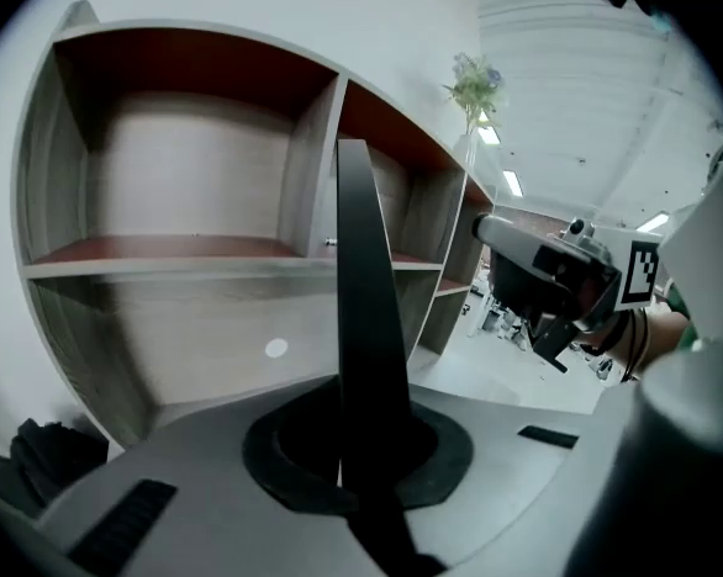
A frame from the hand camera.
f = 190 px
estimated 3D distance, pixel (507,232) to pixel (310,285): 326 mm
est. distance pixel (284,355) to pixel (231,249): 305 mm
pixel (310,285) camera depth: 364 mm
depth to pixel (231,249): 166 mm
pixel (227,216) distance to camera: 213 mm
